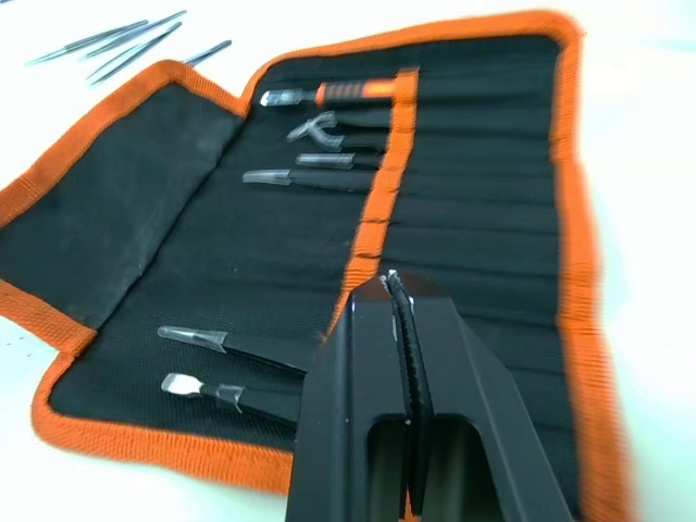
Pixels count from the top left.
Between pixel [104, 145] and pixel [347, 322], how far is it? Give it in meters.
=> 0.165 m.
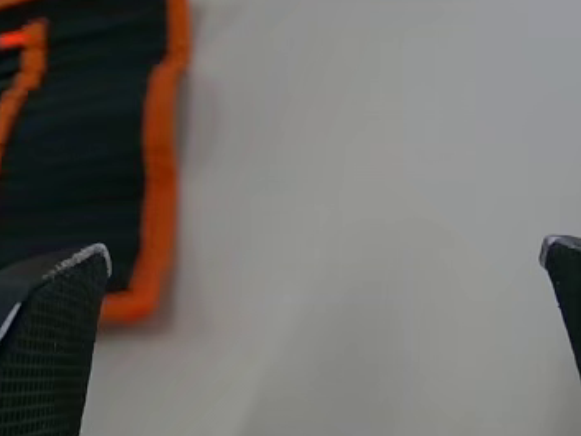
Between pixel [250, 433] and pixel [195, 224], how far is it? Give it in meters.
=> 0.078 m.
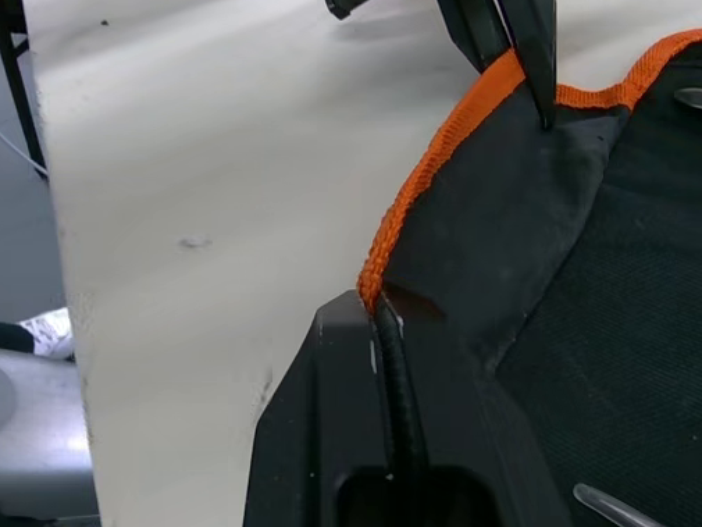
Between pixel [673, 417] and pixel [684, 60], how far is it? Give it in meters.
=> 0.138 m.
